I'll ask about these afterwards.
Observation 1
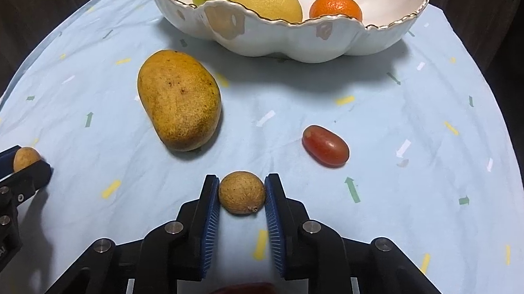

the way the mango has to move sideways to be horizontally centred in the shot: right.
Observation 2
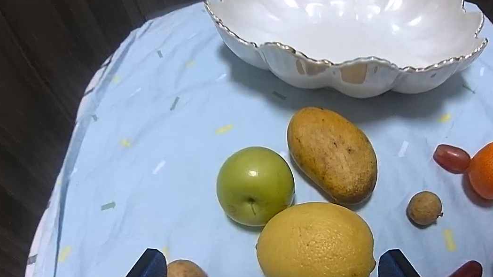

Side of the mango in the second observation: right.
